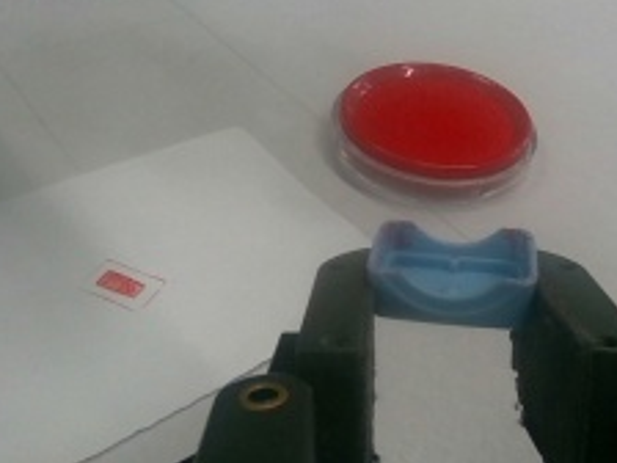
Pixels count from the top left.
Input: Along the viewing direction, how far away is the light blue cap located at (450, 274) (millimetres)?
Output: The light blue cap located at (450, 274) sits about 81 mm away.
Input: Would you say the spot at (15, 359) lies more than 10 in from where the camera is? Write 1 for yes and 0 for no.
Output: 0
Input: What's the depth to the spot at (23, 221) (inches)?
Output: The depth is 8.2 in.
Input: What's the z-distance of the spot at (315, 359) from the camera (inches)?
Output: Estimated at 2.5 in.
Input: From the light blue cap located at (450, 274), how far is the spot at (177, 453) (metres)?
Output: About 0.096 m, straight-line.
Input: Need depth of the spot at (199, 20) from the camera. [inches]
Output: About 12.4 in from the camera.
